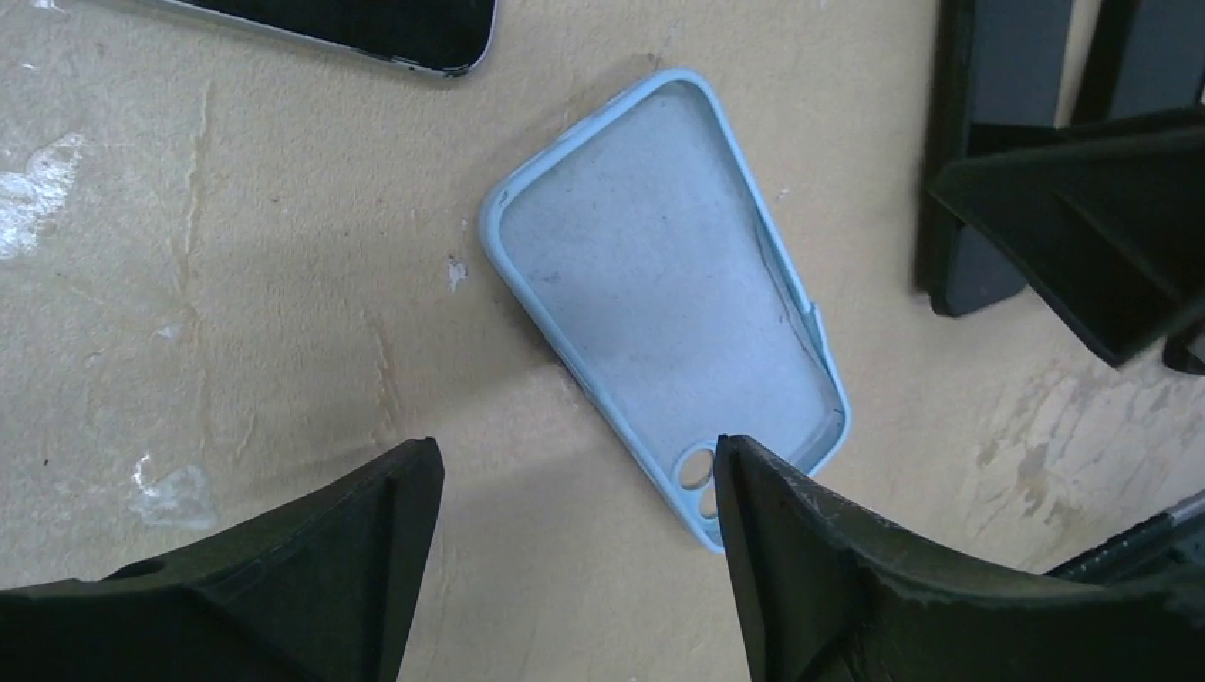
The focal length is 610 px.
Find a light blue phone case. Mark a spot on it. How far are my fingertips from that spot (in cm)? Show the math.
Where the fingertips would meet: at (579, 450), depth ~ 14.8 cm
Light blue phone case: at (638, 255), depth ~ 17.7 cm
Ahead = object depth - fingertip depth = 17.7 - 14.8 = 2.9 cm
Right of the fingertips ~ 1.6 cm
Down from the fingertips ~ -5.2 cm
Straight-line distance = sqrt(ahead**2 + right**2 + down**2) = sqrt(2.9**2 + 1.6**2 + (-5.2)**2) = 6.2 cm
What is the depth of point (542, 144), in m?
0.159
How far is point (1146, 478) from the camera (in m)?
0.393
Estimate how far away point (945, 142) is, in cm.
21.7
